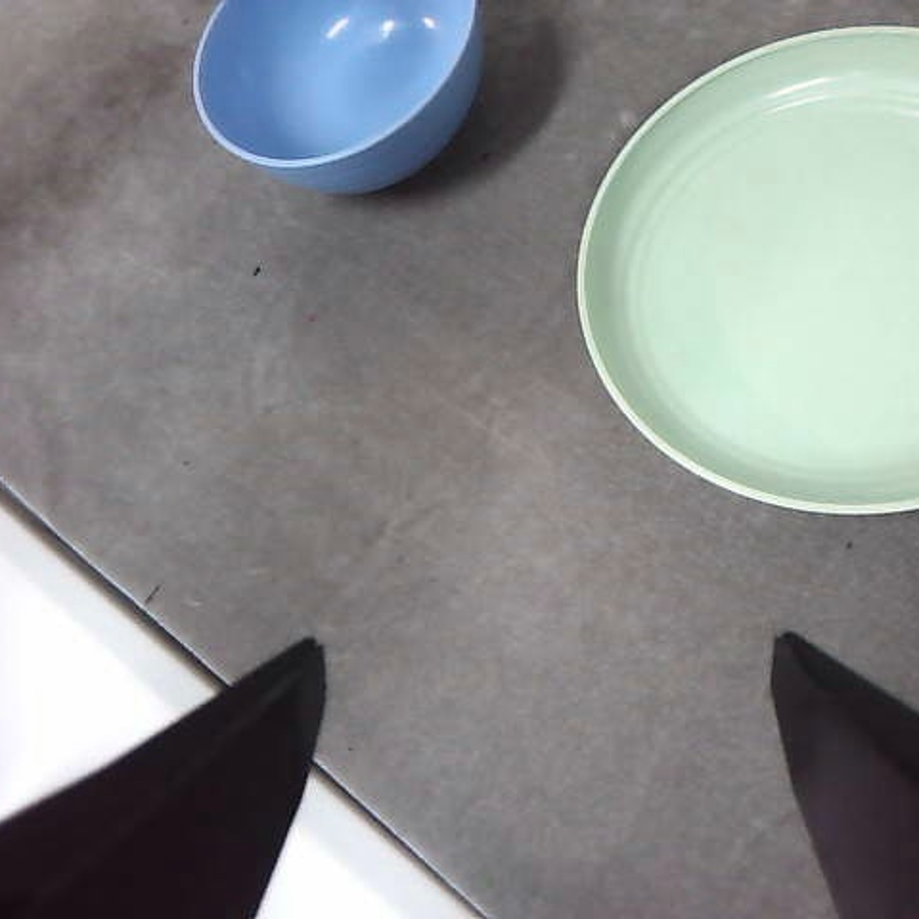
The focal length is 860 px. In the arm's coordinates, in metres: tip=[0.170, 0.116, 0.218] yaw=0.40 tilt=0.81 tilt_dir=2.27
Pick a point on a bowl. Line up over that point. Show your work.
Bowl: pixel (337, 87)
Going straight down, the gripper lands at: (713, 756)
Offset right in the picture ≈ -0.160 m
Offset up in the picture ≈ 0.316 m
Picture right, in the arm's axes = (cos(yaw), sin(yaw)) = (cos(0.40), sin(0.40)) = (0.921, 0.389)
Picture up, in the arm's axes = (-sin(yaw), cos(yaw)) = (-0.389, 0.921)
Move = offset right · picture right + offset up · picture up = -0.160 · (0.921, 0.389) + 0.316 · (-0.389, 0.921) = (-0.270, 0.229) m
Target = tip + move = (0.170, 0.116) + (-0.270, 0.229) = (-0.100, 0.345) m
Length of the move = √((-0.270)² + 0.229²) = 0.354 m
Lined up already (within 0.02 m)? 0.354 ≥ 0.02, so no
